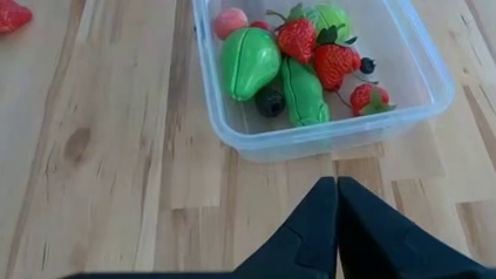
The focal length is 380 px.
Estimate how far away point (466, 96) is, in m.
0.355
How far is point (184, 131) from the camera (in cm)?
31.0
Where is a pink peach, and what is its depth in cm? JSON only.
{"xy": [230, 20], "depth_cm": 32.2}
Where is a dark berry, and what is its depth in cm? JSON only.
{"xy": [269, 99], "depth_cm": 31.5}
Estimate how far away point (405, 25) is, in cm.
31.0
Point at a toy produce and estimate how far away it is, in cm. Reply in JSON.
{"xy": [251, 55], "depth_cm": 30.2}
